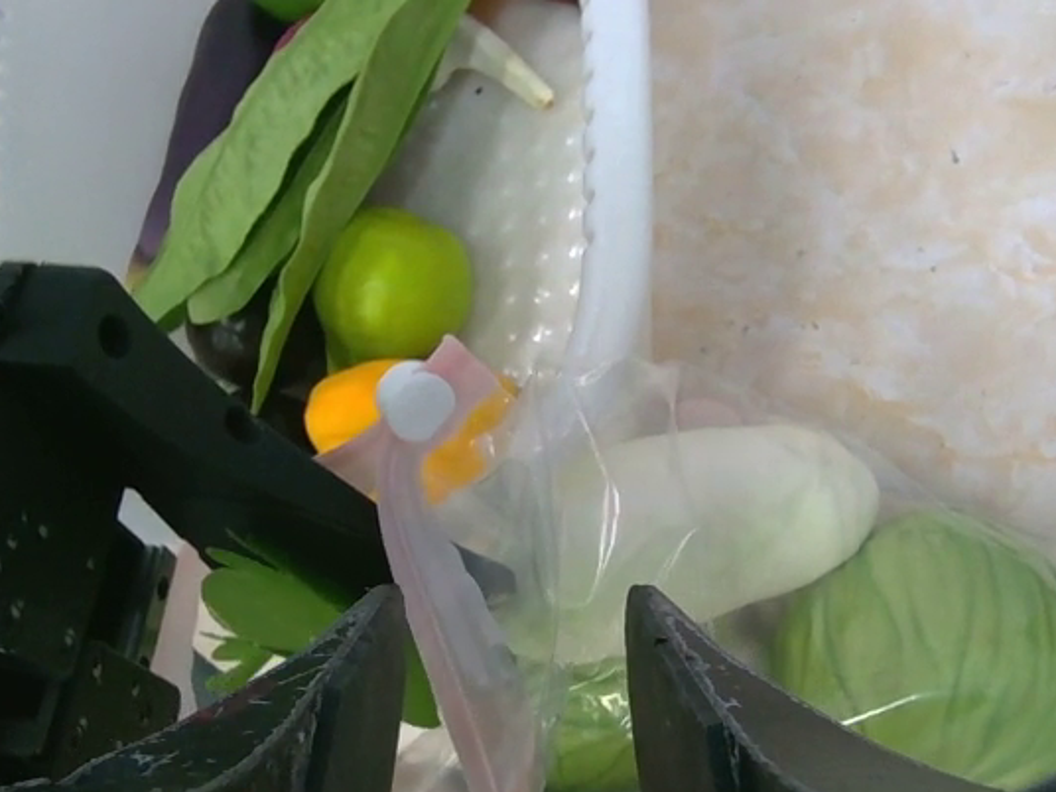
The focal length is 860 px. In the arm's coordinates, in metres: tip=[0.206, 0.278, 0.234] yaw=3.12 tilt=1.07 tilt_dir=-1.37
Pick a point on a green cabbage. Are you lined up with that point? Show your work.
Green cabbage: at (940, 645)
Going straight down, the gripper lands at: (718, 609)
Error right in the picture ≈ 0.076 m
Error up in the picture ≈ -0.011 m
Picture right, in the arm's axes = (cos(yaw), sin(yaw)) = (cos(3.12), sin(3.12)) = (-1.000, 0.022)
Picture up, in the arm's axes = (-sin(yaw), cos(yaw)) = (-0.022, -1.000)
Move = error right × picture right + error up × picture up = 0.076 × (-1.000, 0.022) + (-0.011) × (-0.022, -1.000) = (-0.076, 0.013) m
Target = tip + move = (0.206, 0.278) + (-0.076, 0.013) = (0.130, 0.291) m
Distance to move = √((-0.076)² + 0.013²) = 0.077 m
Lined up (within 0.02 m)? 0.077 ≥ 0.02, so no
